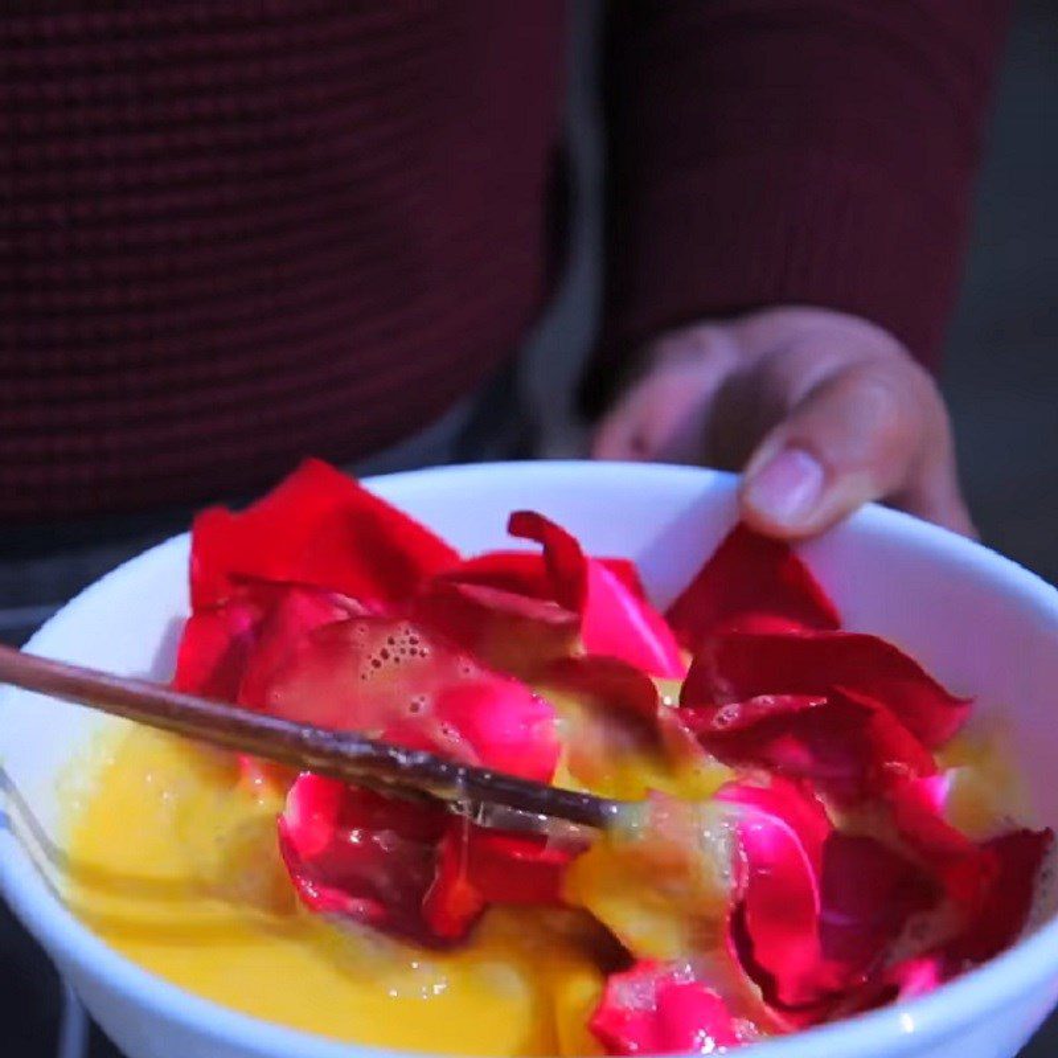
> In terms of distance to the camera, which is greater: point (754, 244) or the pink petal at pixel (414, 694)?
I think point (754, 244).
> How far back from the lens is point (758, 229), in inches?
Depth: 23.2 inches.
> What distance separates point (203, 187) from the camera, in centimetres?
Looks like 50.0 centimetres.
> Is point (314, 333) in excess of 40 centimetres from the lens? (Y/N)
Y
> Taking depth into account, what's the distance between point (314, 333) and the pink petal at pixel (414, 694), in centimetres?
Estimated: 14.8 centimetres.
